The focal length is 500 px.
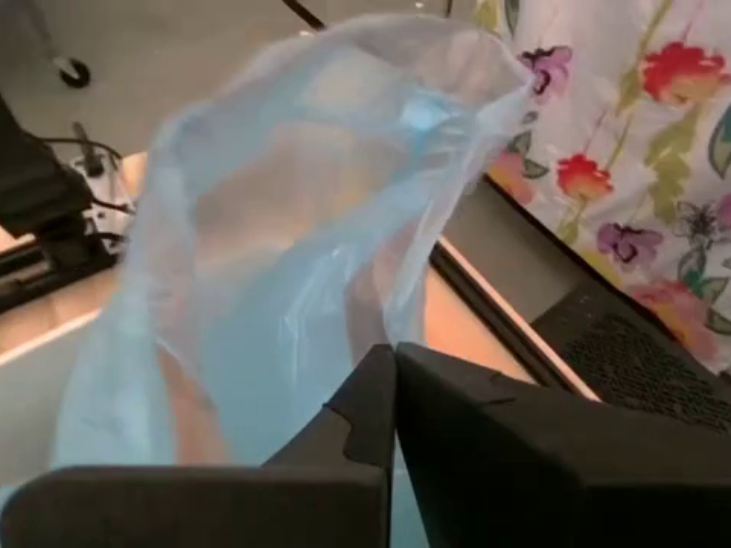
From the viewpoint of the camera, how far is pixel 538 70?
1307 mm

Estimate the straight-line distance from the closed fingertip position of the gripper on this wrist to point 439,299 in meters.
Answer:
0.479

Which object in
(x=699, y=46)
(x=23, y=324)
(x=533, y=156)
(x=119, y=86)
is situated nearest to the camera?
(x=23, y=324)

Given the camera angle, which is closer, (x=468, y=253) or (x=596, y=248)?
(x=596, y=248)

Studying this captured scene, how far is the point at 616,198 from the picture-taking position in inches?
50.34

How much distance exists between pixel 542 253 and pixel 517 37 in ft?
2.180

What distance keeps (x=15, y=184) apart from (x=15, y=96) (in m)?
2.118

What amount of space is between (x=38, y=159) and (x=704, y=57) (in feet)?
3.725

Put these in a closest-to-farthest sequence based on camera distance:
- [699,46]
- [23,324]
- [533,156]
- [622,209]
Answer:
1. [23,324]
2. [699,46]
3. [622,209]
4. [533,156]

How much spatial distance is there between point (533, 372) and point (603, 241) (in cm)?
97.9

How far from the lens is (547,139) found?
137.9 cm

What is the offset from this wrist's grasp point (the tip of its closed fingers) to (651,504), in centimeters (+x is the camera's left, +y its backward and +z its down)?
(-1.5, 7.4, -0.3)

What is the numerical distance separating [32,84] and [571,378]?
2.513 metres

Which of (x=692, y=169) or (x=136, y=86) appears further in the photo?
(x=136, y=86)

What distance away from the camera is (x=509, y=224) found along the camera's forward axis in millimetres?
1708

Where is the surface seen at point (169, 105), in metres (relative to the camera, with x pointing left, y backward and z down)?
(0.850, -2.099, -0.729)

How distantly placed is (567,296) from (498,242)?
78.1 centimetres

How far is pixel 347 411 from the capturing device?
0.241 ft

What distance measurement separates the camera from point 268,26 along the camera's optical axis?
251.6 centimetres

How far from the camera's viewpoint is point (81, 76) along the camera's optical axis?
6.904 feet

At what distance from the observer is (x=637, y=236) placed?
1.267 meters

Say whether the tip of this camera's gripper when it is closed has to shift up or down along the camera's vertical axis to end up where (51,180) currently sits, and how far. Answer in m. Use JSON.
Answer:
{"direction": "up", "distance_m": 0.109}

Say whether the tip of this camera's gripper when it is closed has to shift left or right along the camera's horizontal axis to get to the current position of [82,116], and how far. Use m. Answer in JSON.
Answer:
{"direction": "left", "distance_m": 1.193}

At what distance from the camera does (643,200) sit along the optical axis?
1.215 meters

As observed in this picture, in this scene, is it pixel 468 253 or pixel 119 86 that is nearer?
pixel 468 253

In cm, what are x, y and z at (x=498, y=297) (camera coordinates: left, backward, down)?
(-15.1, -57.0, 2.7)

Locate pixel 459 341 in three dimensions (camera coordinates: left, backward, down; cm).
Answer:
(-10.3, -54.9, 7.5)
